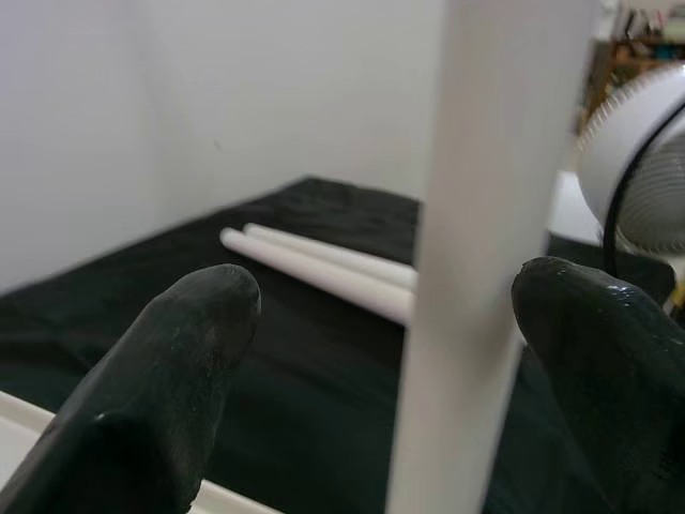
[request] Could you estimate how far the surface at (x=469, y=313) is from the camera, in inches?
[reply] 3.9 inches
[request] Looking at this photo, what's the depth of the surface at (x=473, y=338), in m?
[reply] 0.102 metres
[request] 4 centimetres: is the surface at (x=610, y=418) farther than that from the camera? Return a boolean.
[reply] true
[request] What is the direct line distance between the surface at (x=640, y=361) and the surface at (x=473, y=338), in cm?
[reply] 4.1 centimetres
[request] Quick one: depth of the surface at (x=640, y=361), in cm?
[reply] 6.3 centimetres
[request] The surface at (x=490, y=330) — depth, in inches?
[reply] 4.0 inches
